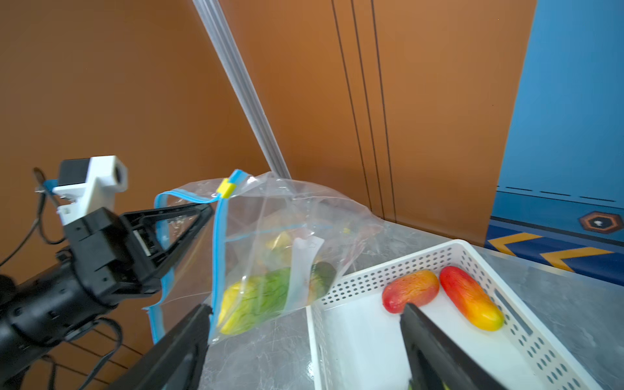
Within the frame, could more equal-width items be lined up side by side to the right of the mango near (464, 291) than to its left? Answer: no
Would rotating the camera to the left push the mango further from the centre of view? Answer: yes
